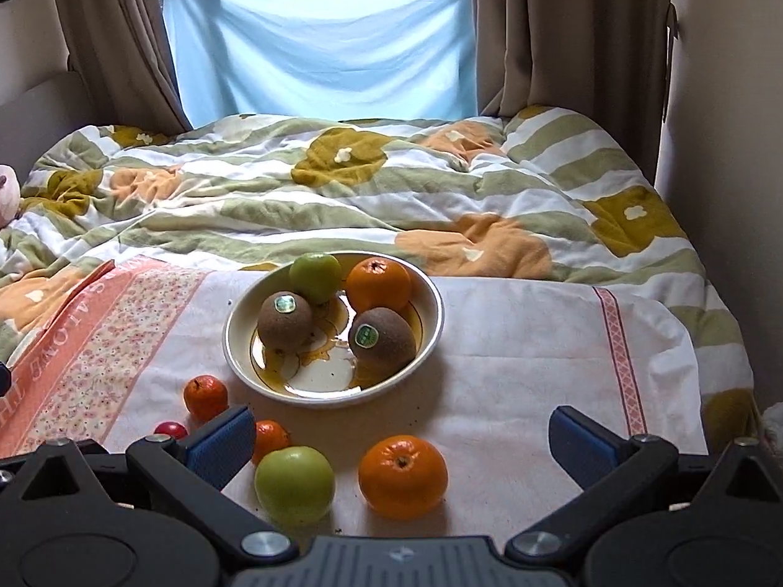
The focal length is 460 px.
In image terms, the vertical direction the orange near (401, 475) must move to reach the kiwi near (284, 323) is up.
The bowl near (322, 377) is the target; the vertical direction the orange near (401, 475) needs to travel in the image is up.
